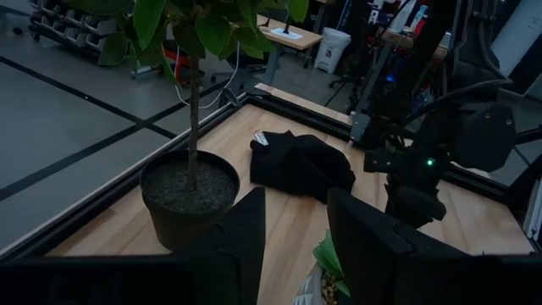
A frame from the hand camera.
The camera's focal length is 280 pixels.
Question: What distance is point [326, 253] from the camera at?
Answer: 9.4 inches

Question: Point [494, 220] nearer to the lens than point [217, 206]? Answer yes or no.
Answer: no

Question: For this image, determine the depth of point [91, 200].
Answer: 14.8 inches

